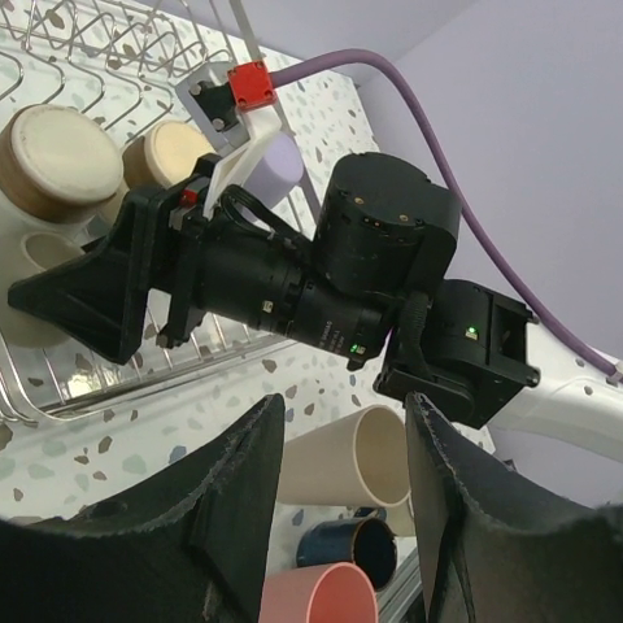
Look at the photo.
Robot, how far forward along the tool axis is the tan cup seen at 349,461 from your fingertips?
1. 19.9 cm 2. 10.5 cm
2
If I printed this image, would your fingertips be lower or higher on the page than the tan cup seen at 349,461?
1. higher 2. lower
1
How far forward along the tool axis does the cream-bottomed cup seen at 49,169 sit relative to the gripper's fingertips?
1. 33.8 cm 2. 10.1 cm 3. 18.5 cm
3
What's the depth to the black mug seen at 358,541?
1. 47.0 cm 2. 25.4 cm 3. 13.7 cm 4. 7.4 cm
1
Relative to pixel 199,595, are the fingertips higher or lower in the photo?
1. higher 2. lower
1
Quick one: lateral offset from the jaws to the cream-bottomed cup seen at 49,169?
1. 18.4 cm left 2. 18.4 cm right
1
